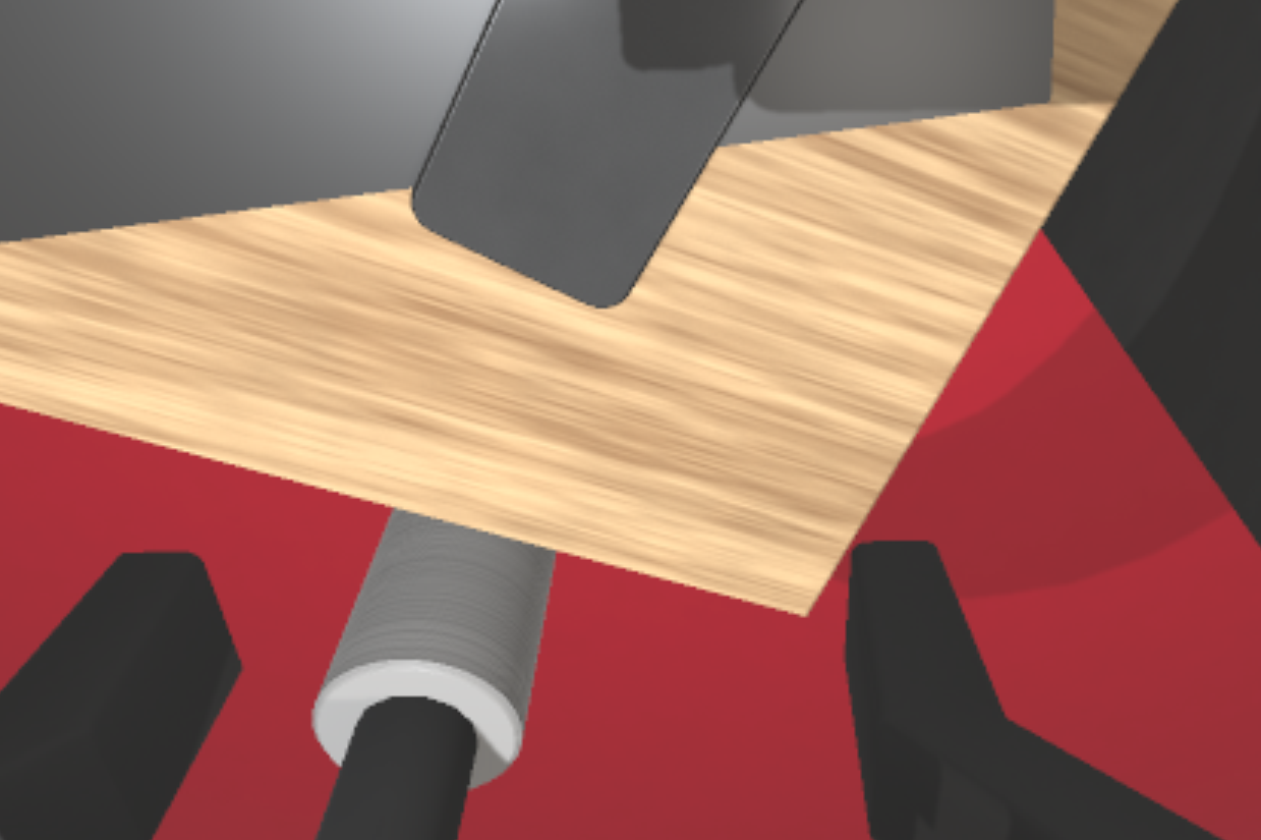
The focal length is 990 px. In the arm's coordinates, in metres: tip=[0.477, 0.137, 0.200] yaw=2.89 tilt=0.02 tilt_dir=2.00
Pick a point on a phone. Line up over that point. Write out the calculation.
Phone: pixel (633, 19)
Spot straight below the gripper: (642, 58)
Gap right in the picture ≈ -0.002 m
Gap up in the picture ≈ 0.011 m
Picture right, in the arm's axes = (cos(yaw), sin(yaw)) = (cos(2.89), sin(2.89)) = (-0.969, 0.249)
Picture up, in the arm's axes = (-sin(yaw), cos(yaw)) = (-0.249, -0.969)
Move = gap right × picture right + gap up × picture up = -0.002 × (-0.969, 0.249) + 0.011 × (-0.249, -0.969) = (-0.001, -0.011) m
New position = tip + move = (0.477, 0.137) + (-0.001, -0.011) = (0.476, 0.126) m
Distance to move = √((-0.001)² + (-0.011)²) = 0.011 m
Lined up to begin with (within 0.02 m)? 0.011 < 0.02, so yes
